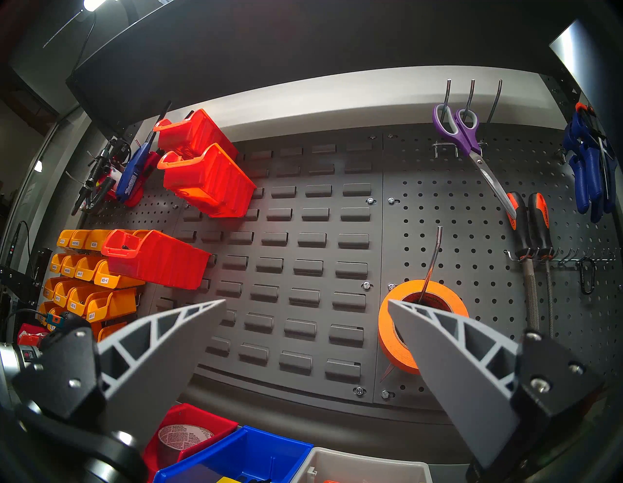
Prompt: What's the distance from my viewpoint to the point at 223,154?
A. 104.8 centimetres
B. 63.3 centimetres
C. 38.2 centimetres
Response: C.

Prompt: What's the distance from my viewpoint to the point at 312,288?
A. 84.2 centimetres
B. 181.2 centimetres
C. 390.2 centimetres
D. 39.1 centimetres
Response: D.

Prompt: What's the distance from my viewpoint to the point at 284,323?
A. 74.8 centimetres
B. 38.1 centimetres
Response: B.

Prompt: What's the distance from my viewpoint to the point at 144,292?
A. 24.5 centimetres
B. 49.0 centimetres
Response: B.

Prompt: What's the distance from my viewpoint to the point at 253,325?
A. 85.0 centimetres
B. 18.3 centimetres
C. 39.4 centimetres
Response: C.

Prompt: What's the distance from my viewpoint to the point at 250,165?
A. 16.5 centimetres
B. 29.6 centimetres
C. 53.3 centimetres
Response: C.

